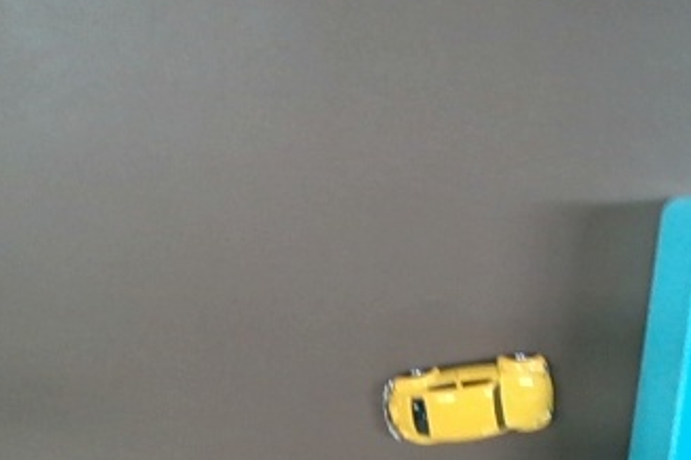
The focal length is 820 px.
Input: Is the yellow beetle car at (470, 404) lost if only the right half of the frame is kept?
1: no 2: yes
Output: 1
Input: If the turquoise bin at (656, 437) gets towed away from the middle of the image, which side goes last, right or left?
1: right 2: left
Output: 2
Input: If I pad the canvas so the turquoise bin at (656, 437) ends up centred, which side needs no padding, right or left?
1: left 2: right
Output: 1
